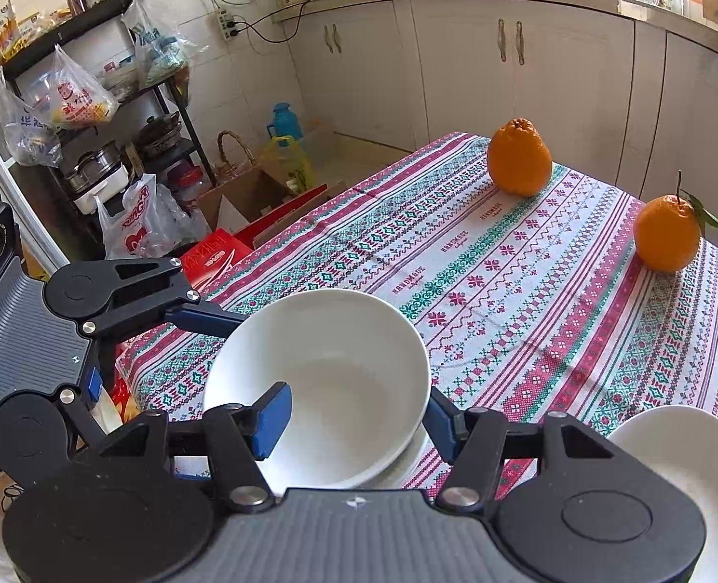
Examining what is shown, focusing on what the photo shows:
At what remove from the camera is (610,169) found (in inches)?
32.16

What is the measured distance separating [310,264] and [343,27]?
54.00 inches

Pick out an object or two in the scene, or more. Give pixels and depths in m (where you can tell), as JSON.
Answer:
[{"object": "white bowl", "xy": [329, 378], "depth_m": 0.173}, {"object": "white flowered plate", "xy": [681, 484]}]

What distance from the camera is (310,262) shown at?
14.90 inches

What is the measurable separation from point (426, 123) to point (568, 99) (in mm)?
607

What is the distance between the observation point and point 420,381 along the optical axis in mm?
140

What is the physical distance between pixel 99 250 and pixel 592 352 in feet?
4.977

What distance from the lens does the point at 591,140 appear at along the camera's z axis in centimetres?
81.4

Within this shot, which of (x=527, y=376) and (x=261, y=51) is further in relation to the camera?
(x=261, y=51)

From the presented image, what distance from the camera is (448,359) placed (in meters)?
0.271

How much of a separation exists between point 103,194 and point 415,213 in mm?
1191

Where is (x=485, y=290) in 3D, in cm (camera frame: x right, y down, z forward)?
(11.4, -0.1, 31.0)

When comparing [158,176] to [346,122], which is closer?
[158,176]

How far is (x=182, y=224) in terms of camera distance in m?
1.087

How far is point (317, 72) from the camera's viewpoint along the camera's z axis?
60.68 inches

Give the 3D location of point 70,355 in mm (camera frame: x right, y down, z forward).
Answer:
(-134, 28, 125)

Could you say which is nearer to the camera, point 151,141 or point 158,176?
point 151,141

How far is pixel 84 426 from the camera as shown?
0.358 ft
